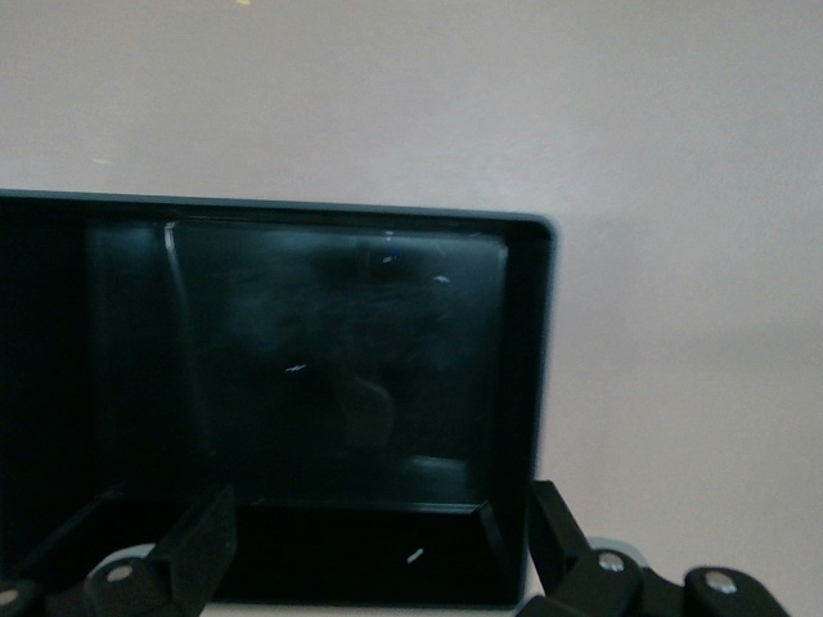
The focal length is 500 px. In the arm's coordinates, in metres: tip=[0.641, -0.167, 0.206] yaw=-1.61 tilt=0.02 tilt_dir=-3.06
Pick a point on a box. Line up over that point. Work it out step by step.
Box: at (329, 360)
Where the gripper would land: (396, 350)
Error right in the picture ≈ -0.051 m
Error up in the picture ≈ -0.007 m
Picture right, in the arm's axes = (cos(yaw), sin(yaw)) = (cos(-1.61), sin(-1.61)) = (-0.039, -0.999)
Picture up, in the arm's axes = (-sin(yaw), cos(yaw)) = (0.999, -0.039)
Move = error right × picture right + error up × picture up = -0.051 × (-0.039, -0.999) + (-0.007) × (0.999, -0.039) = (-0.005, 0.051) m
Target = tip + move = (0.641, -0.167) + (-0.005, 0.051) = (0.636, -0.116) m
Distance to move = √((-0.005)² + 0.051²) = 0.051 m
Already lined up (within 0.02 m)? 0.051 ≥ 0.02, so no
